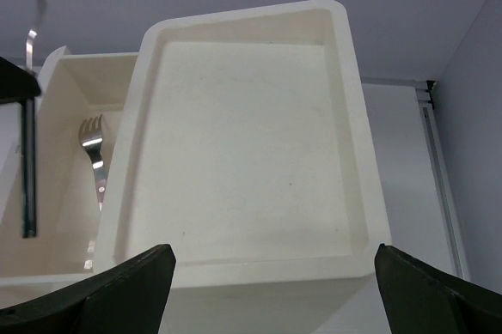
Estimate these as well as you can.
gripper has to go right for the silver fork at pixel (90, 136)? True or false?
False
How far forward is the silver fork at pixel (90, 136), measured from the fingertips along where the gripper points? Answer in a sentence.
The fingertips would come level with the silver fork at pixel (90, 136) after a forward move of 8.0 in.
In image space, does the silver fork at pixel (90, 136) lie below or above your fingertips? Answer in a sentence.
In the picture, the silver fork at pixel (90, 136) is above the fingertips.
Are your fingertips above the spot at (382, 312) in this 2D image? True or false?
True.
